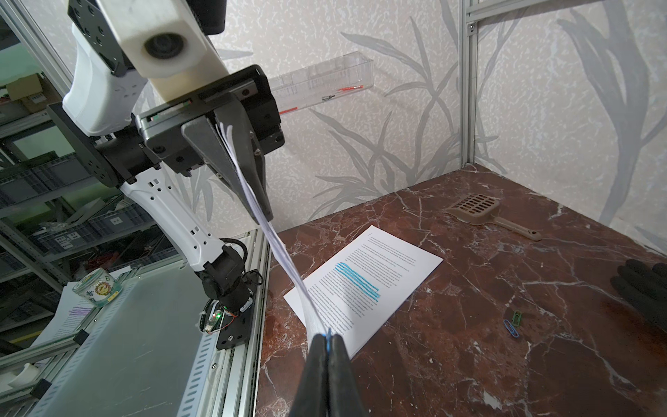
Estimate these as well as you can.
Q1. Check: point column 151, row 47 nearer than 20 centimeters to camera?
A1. Yes.

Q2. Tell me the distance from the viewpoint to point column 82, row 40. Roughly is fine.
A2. 24 centimeters.

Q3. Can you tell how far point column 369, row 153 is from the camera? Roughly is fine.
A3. 78 centimeters.

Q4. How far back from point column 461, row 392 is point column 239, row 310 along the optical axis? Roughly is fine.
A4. 22 centimeters.

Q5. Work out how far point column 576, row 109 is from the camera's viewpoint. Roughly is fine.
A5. 47 centimeters.

